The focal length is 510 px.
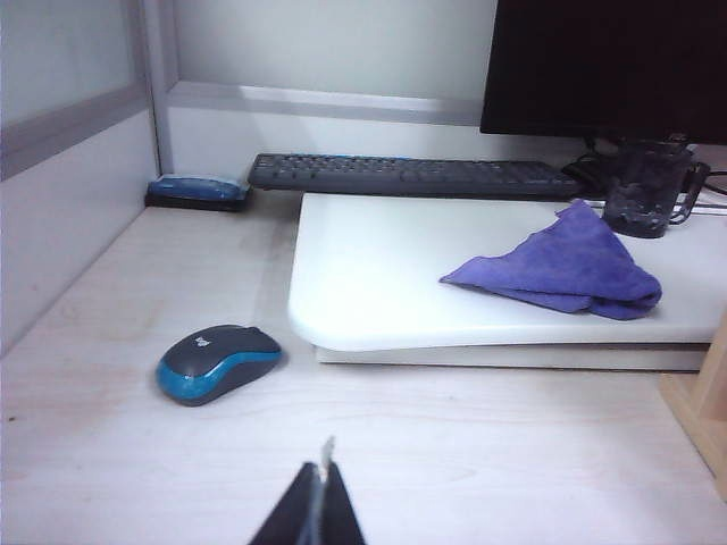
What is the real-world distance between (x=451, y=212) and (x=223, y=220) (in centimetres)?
30.2

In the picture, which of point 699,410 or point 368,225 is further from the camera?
point 368,225

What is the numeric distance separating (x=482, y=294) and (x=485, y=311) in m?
0.029

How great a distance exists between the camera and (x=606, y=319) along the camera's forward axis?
420mm

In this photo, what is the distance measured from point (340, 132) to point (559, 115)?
311 mm

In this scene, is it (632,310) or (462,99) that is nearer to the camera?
(632,310)

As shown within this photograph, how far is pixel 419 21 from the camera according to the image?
736mm

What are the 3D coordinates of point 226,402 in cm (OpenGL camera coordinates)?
(-10.6, -9.3, -37.5)

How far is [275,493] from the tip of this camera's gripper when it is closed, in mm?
238

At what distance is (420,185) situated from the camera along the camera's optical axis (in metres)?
0.675

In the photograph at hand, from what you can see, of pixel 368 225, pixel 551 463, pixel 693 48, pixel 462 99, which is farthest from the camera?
pixel 462 99

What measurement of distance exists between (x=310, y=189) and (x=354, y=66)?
0.228 metres

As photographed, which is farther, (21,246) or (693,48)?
(693,48)

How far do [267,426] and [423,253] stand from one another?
0.234m

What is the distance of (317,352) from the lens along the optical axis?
424mm

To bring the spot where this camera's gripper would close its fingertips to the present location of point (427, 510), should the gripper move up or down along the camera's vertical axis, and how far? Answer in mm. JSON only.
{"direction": "down", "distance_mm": 103}

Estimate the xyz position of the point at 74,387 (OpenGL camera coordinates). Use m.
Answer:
(-0.215, -0.082, -0.373)

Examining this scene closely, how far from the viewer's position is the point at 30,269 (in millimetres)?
436

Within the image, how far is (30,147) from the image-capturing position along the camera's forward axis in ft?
1.423

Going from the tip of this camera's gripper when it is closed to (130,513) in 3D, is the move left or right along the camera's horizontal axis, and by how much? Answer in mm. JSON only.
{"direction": "left", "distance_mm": 126}

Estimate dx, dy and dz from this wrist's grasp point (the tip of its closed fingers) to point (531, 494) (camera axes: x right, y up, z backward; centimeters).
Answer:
(10.8, -10.0, -23.0)

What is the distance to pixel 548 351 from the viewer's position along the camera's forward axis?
425mm

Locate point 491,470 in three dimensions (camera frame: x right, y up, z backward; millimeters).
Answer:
(77, -129, -339)

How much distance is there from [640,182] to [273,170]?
1.468ft

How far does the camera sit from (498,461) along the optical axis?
34.6 cm

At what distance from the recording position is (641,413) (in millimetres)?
403

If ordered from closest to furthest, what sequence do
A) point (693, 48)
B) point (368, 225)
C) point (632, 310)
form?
point (632, 310) → point (368, 225) → point (693, 48)
